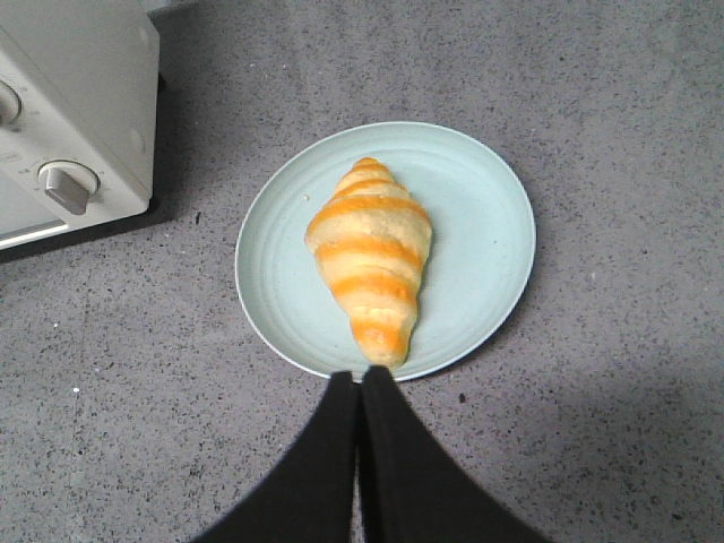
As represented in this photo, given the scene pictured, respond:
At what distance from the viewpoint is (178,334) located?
391 mm

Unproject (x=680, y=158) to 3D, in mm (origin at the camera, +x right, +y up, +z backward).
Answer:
(211, 68, -375)

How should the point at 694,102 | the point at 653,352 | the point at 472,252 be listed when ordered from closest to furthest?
the point at 653,352
the point at 472,252
the point at 694,102

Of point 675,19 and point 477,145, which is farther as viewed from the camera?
point 675,19

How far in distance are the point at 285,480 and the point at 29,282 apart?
1.474 feet

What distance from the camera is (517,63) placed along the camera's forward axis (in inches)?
17.77

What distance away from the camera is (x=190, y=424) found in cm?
35.4

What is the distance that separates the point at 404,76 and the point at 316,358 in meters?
0.259

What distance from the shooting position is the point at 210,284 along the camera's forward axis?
40.6cm

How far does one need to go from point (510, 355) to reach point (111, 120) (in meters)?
0.309

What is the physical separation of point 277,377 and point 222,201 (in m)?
0.161

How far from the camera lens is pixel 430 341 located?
0.345 meters

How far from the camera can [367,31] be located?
51.3 centimetres

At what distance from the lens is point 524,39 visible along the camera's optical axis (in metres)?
0.464

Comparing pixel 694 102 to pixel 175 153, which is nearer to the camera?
pixel 694 102

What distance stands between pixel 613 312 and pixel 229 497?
25.2cm

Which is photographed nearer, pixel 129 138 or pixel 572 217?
pixel 572 217

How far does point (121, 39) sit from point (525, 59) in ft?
1.050

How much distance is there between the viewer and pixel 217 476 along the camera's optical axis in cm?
33.4

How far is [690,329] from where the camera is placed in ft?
1.042

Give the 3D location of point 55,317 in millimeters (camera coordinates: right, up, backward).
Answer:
(-234, -43, -421)

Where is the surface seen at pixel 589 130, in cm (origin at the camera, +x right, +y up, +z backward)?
(16.2, 9.3, -40.2)

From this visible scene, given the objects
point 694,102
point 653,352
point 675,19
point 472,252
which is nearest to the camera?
point 653,352
